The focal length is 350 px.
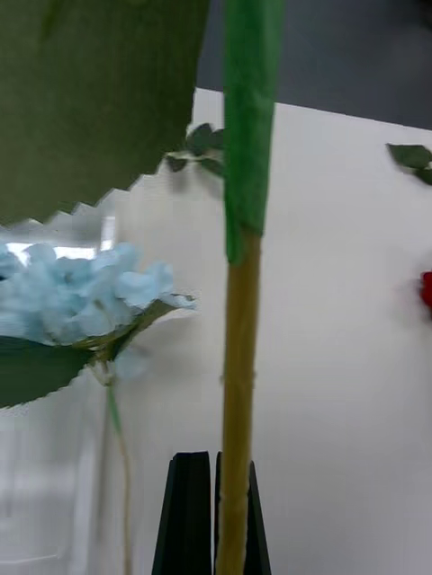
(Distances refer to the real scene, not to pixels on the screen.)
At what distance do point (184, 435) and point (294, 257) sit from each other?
0.843ft

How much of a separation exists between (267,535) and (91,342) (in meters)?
0.28

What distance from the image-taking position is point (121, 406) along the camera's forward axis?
35.8 cm

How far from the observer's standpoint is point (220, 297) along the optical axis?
1.379 feet

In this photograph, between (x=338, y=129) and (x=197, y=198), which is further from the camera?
(x=338, y=129)

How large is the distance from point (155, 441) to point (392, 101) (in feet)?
6.83

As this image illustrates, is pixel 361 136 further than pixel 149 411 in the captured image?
Yes

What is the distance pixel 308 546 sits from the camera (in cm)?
36.9

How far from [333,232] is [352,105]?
5.134 feet

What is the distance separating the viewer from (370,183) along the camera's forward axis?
0.54m

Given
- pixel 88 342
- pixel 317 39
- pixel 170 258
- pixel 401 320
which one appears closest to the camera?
pixel 88 342

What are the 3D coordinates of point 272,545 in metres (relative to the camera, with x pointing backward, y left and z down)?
(-0.359, -0.060, 0.267)

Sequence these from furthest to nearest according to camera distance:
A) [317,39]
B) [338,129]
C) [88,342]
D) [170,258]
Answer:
[317,39] → [338,129] → [170,258] → [88,342]

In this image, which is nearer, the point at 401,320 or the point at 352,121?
the point at 401,320

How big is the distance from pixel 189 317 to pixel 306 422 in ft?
0.60

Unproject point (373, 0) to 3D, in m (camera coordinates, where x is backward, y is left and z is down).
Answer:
(-2.010, -0.914, -1.659)

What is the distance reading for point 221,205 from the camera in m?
0.46

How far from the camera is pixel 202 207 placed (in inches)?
17.61

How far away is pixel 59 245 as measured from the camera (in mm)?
374

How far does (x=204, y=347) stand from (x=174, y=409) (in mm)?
74

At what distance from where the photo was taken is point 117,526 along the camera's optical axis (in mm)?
328

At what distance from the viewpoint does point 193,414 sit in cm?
37.5

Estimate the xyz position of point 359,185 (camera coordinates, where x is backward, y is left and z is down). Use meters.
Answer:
(-0.533, -0.221, -0.156)
